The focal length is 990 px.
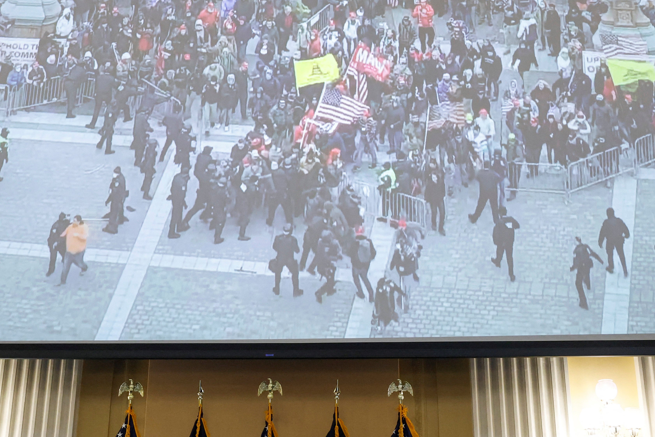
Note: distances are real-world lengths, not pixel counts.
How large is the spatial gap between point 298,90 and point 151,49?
3.81 feet

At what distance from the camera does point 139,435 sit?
6.53 m

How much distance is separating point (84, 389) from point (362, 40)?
10.4 feet

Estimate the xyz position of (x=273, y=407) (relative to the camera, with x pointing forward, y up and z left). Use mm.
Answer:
(6648, -1258, 359)

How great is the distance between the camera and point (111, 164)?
6980mm

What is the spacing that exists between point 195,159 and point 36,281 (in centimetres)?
136

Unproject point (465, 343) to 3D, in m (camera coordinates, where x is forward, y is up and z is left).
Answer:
(6.36, -0.79, -0.87)

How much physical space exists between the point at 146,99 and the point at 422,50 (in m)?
2.03

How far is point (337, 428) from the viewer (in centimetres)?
644

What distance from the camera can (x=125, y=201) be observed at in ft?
22.5

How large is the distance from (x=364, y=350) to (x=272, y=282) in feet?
2.49

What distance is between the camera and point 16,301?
6.61 m

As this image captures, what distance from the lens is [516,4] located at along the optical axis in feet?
24.0

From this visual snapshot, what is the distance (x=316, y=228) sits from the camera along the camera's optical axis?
21.9 feet

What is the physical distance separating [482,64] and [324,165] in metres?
1.38

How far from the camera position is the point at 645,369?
6568mm

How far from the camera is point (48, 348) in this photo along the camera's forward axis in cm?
644

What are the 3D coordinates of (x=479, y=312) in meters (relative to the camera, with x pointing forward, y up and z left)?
(6.43, -0.60, -0.98)
